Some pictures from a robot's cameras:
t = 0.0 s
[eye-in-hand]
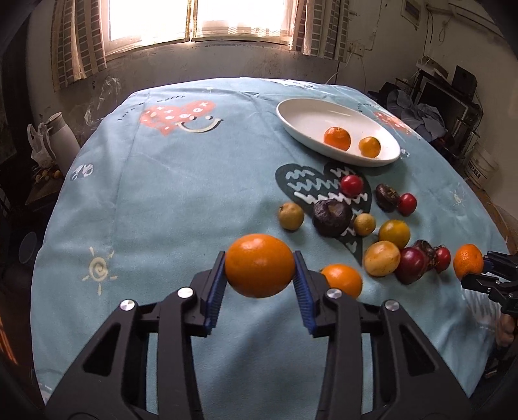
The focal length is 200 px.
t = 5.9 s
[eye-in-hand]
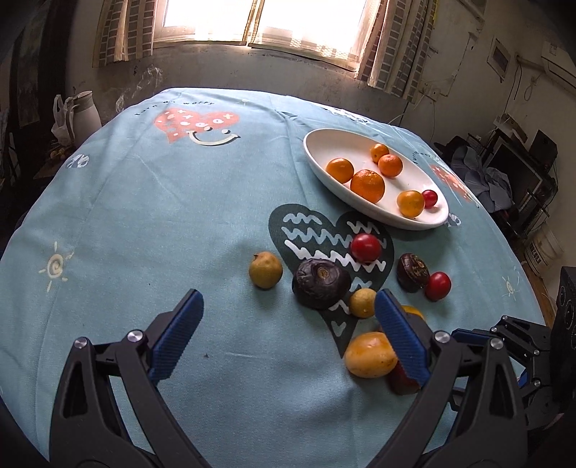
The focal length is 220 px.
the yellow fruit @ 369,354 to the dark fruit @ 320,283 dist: 6.7 centimeters
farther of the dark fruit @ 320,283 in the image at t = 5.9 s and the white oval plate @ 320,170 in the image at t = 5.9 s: the white oval plate
